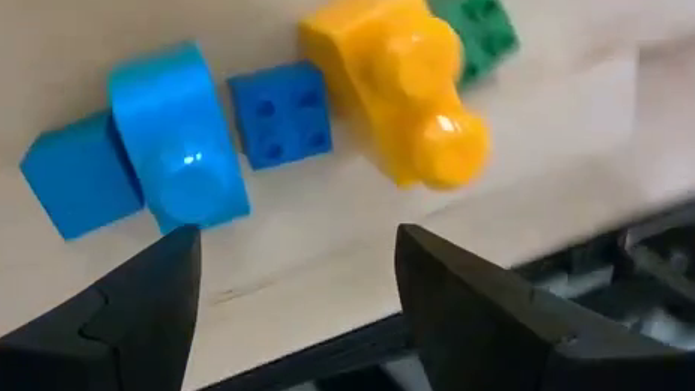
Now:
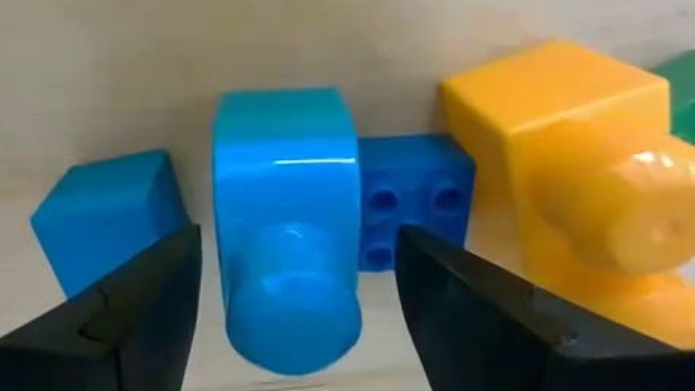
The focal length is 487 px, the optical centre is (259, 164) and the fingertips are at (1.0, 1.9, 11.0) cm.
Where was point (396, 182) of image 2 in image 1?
[272, 93]
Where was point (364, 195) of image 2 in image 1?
[240, 105]
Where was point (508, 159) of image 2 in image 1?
[342, 53]
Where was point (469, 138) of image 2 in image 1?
[321, 52]
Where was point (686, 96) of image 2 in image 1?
[451, 1]
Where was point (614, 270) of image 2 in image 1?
[410, 101]
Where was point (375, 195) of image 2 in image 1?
[259, 104]
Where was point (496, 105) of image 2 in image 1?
[329, 23]
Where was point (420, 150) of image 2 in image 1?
[289, 72]
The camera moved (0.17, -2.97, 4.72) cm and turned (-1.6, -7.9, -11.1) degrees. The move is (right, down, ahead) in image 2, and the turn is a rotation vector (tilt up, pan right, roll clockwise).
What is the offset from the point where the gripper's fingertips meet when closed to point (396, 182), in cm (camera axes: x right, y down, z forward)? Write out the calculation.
Match in image 1: (272, 93)
Lens distortion: small
Without the rotation = (272, 93) rotated by (1.6, 7.9, 11.1) degrees = (355, 88)
Parallax in y = 88 − 182 = -94 px
Pixels from centre = 88 − 164 = -76 px
Depth = (focal length × move down − pixels from centre × move ahead) ÷ parallax = (487 × (-2.97) − (-76) × 4.72) ÷ (-94) = (-1446.39 − (-358.72)) ÷ (-94) = -1087.67 ÷ (-94) = 11.6 cm
Right of the camera = (x − centre x) × depth ÷ focal length = (396 − 259) × 11.6 ÷ 487 = 3.3 cm
Down from the camera = (y − centre y) × depth ÷ focal length = (182 − 164) × 11.6 ÷ 487 = 0.4 cm
From the fingertips = (right, down, depth) − fingertips = (3.3, 0.4, 11.6) − (1.0, 1.9, 11.0) = (2.3, -1.5, 0.6) cm
Would the fingertips close on that exact spot? maybe
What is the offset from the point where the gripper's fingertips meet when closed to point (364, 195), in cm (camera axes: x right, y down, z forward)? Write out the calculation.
Match in image 1: (240, 105)
Lens distortion: small
Without the rotation = (240, 105) rotated by (1.6, 7.9, 11.1) degrees = (320, 95)
Parallax in y = 95 − 195 = -100 px
Pixels from centre = 95 − 164 = -69 px
Depth = (focal length × move down − pixels from centre × move ahead) ÷ parallax = (487 × (-2.97) − (-69) × 4.72) ÷ (-100) = (-1446.39 − (-325.68)) ÷ (-100) = -1120.71 ÷ (-100) = 11.2 cm
Right of the camera = (x − centre x) × depth ÷ focal length = (364 − 259) × 11.2 ÷ 487 = 2.4 cm
Down from the camera = (y − centre y) × depth ÷ focal length = (195 − 164) × 11.2 ÷ 487 = 0.7 cm
From the fingertips = (right, down, depth) − fingertips = (2.4, 0.7, 11.2) − (1.0, 1.9, 11.0) = (1.4, -1.2, 0.2) cm
Would the fingertips close on that exact spot? maybe
